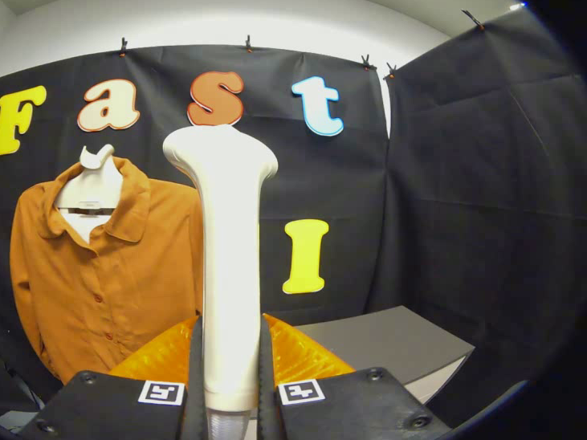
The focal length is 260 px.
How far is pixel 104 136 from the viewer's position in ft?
2.19

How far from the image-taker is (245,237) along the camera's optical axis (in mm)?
128

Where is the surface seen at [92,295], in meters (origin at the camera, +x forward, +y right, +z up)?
(0.349, -0.345, -0.165)

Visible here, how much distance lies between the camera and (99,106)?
0.64m

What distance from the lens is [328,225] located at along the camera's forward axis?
96.1 centimetres

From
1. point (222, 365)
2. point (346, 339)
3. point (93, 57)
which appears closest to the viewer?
point (222, 365)

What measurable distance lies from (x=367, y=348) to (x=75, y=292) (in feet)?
1.96

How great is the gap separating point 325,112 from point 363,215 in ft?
1.55

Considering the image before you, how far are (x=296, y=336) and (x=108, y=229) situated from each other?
381mm

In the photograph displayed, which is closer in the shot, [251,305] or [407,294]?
[251,305]

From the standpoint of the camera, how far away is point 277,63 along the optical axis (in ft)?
2.78

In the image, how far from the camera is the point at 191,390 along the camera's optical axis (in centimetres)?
6.7

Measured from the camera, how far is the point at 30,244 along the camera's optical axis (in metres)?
0.30

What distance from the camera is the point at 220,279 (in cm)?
11.8

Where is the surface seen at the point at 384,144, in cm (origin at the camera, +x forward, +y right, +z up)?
(101.9, 39.5, 35.0)

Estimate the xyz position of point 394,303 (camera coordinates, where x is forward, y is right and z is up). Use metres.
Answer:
(1.020, 0.449, -0.402)

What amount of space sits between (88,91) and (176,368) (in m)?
1.04

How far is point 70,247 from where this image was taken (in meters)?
0.34

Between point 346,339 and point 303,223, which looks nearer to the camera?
point 346,339

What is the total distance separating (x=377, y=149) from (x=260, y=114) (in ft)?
1.61

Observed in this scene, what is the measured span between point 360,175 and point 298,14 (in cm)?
93.7

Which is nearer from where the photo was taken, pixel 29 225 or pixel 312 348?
pixel 312 348

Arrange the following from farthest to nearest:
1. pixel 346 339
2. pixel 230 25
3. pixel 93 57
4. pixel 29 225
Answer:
pixel 230 25 → pixel 93 57 → pixel 346 339 → pixel 29 225
